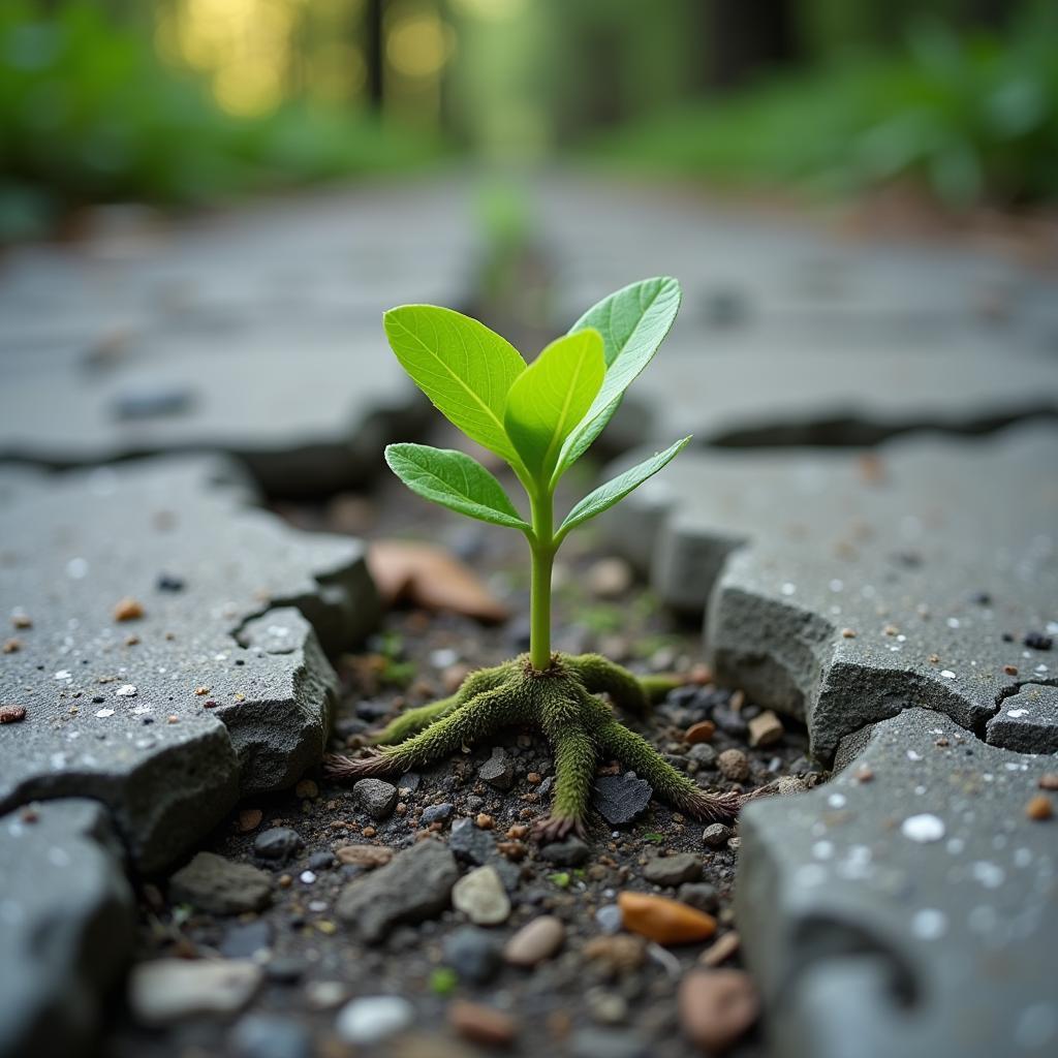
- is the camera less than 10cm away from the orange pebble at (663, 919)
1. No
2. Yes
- 1.
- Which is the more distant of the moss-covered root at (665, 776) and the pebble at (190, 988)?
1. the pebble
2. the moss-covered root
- 2.
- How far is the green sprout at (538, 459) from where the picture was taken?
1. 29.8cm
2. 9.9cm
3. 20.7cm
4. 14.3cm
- 1.
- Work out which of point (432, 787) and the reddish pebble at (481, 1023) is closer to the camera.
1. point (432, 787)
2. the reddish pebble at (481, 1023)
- 2.
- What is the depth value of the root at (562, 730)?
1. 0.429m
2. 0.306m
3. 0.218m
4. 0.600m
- 2.
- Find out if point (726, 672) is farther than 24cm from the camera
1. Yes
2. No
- 1.
